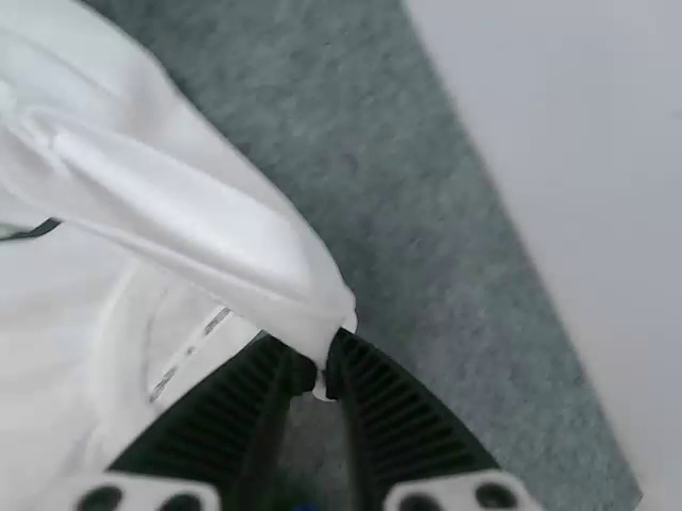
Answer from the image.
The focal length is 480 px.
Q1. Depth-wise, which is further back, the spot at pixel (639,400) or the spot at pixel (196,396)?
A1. the spot at pixel (639,400)

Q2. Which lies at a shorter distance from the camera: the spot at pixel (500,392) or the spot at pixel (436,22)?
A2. the spot at pixel (436,22)

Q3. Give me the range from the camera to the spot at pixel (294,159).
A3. 27.3 cm

